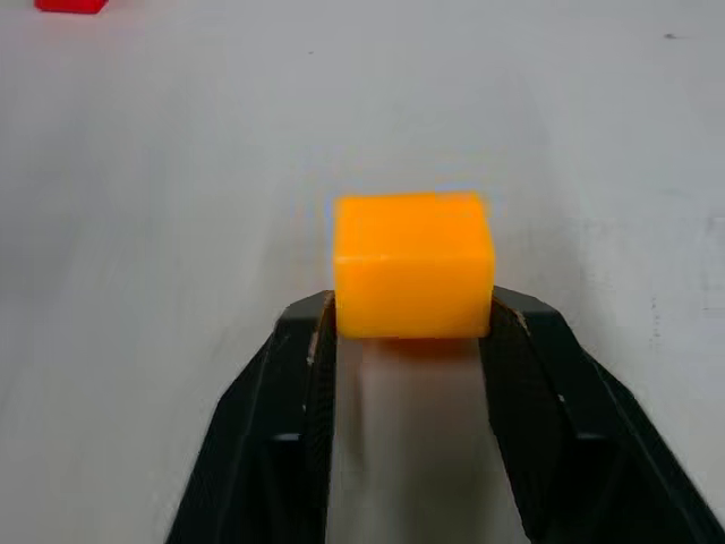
Give me the range from the camera to pixel 649,214. Tell me briefly. Answer: 4.7 inches.
Could you tell me how far apart pixel 535,144 and pixel 385,126 really are? Tell me briefly. Answer: approx 1.8 inches
What's nearer the camera in this picture, pixel 385,126 or pixel 241,411? Tell me briefly. Answer: Pixel 241,411 is the nearer one.
How far does pixel 505,473 lie from the point of view of this shot? Tell me briefly. Answer: Somewhere near 3.3 inches.
depth from camera for pixel 404,379
Tell me briefly. Answer: Roughly 3.9 inches.
is pixel 357,470 behind pixel 535,144 depth-wise Answer: no
what's the real distance pixel 357,470 to pixel 404,379
Tell me briefly. Answer: 0.9 inches
